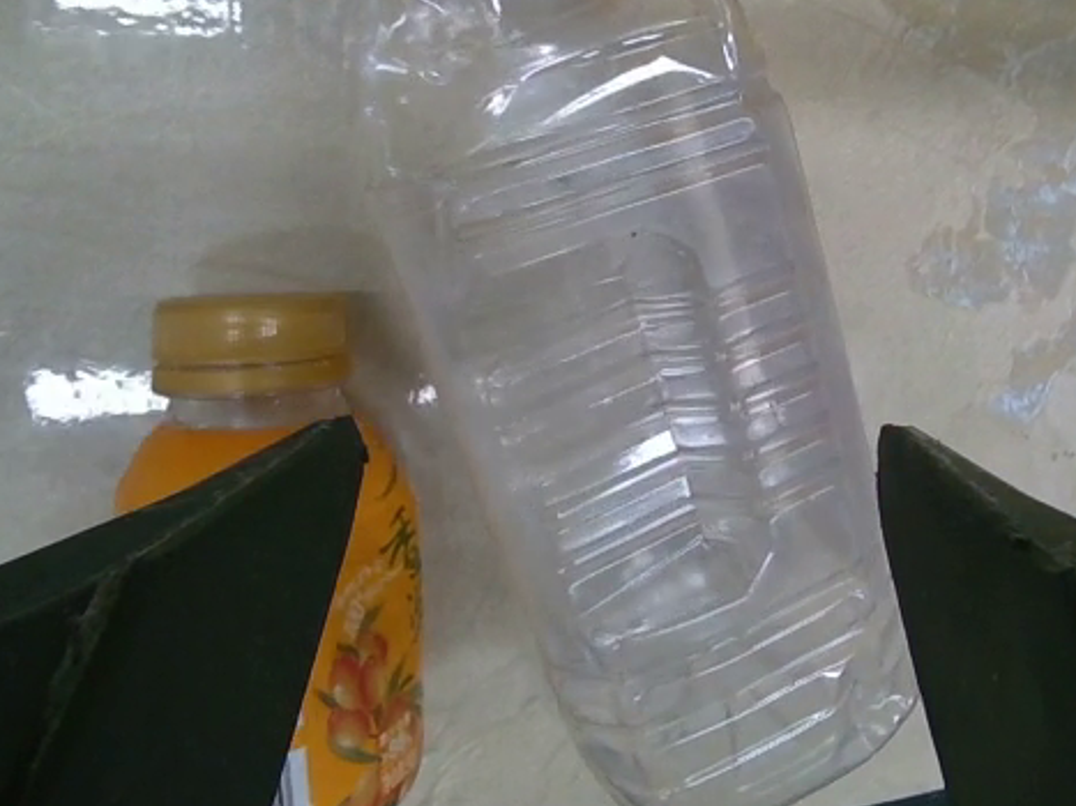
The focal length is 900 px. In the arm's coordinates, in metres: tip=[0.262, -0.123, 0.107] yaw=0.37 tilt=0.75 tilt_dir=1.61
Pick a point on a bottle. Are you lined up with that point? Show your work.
Bottle: pixel (590, 196)
Spot straight below the gripper: (587, 410)
Offset right in the picture ≈ -0.001 m
Offset up in the picture ≈ 0.040 m
Picture right, in the arm's axes = (cos(yaw), sin(yaw)) = (cos(0.37), sin(0.37)) = (0.932, 0.362)
Picture up, in the arm's axes = (-sin(yaw), cos(yaw)) = (-0.362, 0.932)
Move = offset right × picture right + offset up × picture up = -0.001 × (0.932, 0.362) + 0.040 × (-0.362, 0.932) = (-0.015, 0.037) m
Target = tip + move = (0.262, -0.123) + (-0.015, 0.037) = (0.247, -0.086) m
Distance to move = √((-0.015)² + 0.037²) = 0.040 m
Lined up (within 0.02 m)? 0.040 ≥ 0.02, so no
